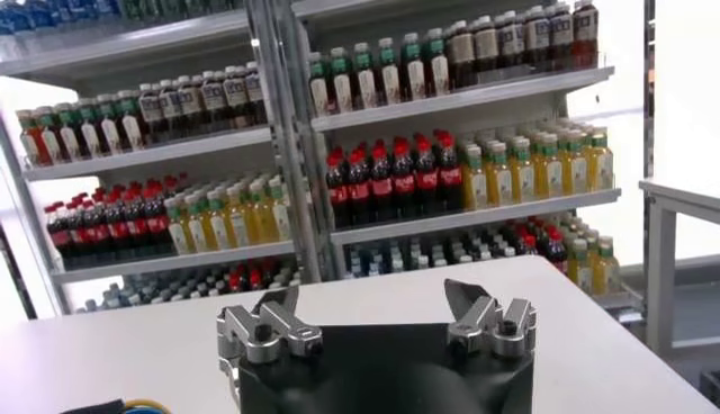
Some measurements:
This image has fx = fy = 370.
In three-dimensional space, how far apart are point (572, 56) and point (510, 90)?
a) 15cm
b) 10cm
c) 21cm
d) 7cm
c) 21cm

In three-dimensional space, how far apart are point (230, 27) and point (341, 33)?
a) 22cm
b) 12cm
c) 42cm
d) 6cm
c) 42cm

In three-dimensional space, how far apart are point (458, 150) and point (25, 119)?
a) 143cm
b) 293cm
a) 143cm

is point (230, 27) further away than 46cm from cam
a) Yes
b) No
a) Yes

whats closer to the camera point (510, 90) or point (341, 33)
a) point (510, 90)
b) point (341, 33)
a) point (510, 90)

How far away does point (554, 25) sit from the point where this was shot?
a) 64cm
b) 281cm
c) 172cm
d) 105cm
d) 105cm

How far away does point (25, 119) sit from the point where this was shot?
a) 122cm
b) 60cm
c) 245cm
a) 122cm

